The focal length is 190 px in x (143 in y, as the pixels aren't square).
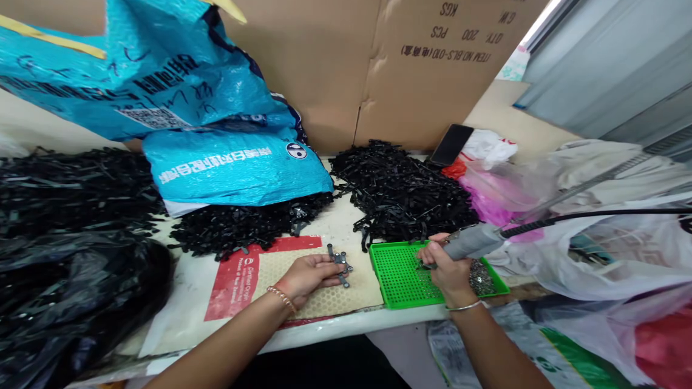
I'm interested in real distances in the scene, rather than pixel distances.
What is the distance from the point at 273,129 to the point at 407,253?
499 mm

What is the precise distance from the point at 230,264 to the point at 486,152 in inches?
29.95

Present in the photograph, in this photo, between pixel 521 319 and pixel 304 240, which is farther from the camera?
pixel 521 319

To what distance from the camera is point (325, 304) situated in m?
0.335

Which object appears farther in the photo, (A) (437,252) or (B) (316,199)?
(B) (316,199)

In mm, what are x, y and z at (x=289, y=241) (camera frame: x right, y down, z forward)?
(-130, 143, 441)

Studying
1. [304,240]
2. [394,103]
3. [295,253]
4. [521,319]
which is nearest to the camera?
[295,253]

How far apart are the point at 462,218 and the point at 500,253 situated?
0.424 feet

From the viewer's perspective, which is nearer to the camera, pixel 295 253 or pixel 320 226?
pixel 295 253

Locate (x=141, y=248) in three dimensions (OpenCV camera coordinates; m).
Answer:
(-0.321, 0.113, 0.298)

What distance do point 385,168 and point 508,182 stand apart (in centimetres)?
34.2

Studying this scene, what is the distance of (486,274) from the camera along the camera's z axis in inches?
15.86

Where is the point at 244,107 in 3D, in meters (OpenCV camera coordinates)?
(-0.186, -0.210, 0.343)

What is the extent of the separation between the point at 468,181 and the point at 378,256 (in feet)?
1.160

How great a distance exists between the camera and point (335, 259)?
1.242 feet

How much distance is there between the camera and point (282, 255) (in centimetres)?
39.4

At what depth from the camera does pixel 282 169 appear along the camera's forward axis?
40.0 cm

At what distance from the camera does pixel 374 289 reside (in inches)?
14.15

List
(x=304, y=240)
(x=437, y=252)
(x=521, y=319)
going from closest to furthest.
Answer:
(x=437, y=252), (x=304, y=240), (x=521, y=319)

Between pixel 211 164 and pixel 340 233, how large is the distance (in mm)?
337

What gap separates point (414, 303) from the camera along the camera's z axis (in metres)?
0.358

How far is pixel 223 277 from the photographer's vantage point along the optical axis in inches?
14.68

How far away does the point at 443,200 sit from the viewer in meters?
0.468
